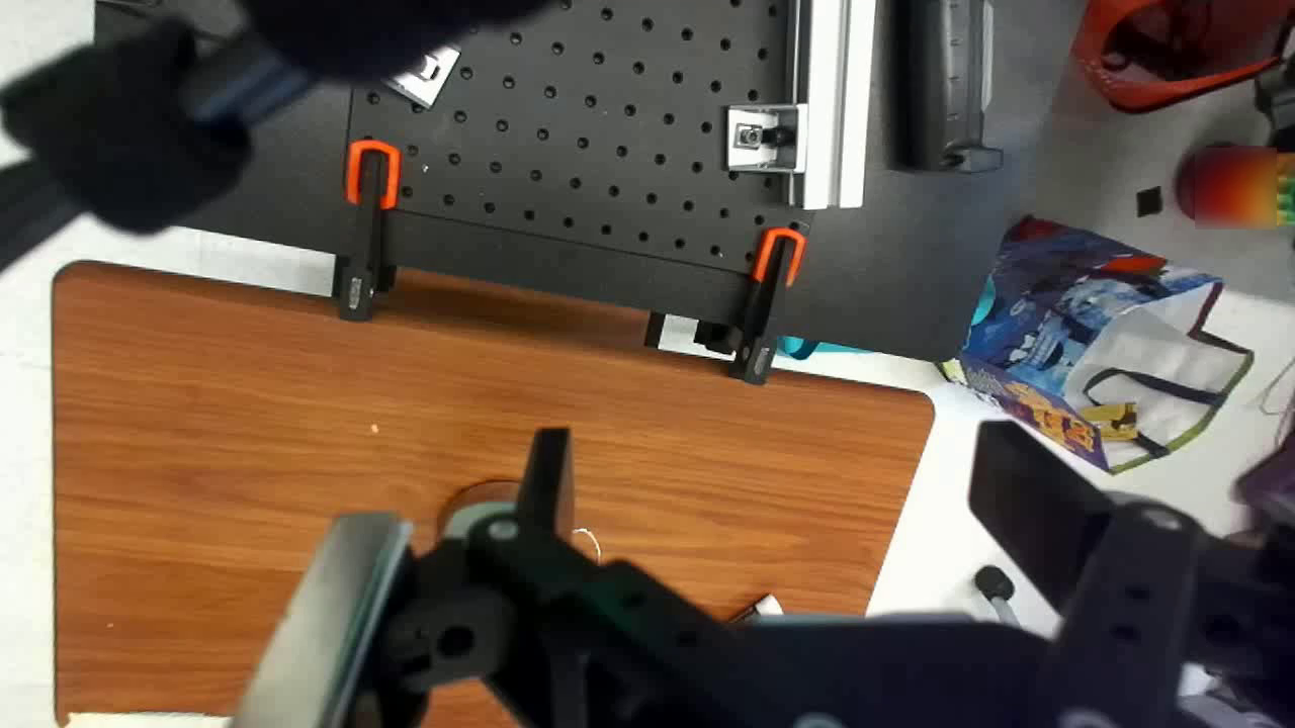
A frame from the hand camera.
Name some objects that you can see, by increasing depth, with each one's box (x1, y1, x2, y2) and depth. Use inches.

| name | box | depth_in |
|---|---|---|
| silver metal bracket | [384, 47, 460, 108] | 17.1 |
| black orange clamp | [333, 140, 401, 322] | 17.4 |
| black perforated board | [350, 0, 811, 272] | 18.1 |
| silver metal bracket | [726, 104, 806, 174] | 18.5 |
| black orange clamp | [695, 229, 806, 385] | 19.8 |
| black perforated board | [142, 0, 1086, 359] | 20.9 |
| red plastic container | [1072, 0, 1295, 113] | 45.9 |

